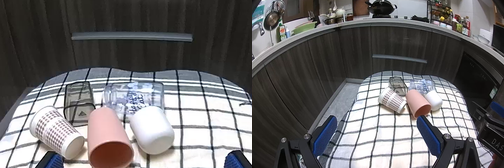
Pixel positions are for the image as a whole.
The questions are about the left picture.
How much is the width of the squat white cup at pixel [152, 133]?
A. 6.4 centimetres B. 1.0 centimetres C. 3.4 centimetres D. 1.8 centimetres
A
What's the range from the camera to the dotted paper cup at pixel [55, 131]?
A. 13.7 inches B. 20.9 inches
A
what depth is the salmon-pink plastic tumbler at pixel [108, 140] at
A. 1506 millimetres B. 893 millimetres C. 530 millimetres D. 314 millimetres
D
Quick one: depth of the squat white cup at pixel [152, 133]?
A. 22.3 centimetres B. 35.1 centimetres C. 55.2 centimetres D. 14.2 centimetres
B
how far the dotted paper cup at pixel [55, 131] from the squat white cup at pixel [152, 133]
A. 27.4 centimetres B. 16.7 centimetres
B
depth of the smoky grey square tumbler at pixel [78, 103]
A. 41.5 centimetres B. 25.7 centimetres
A
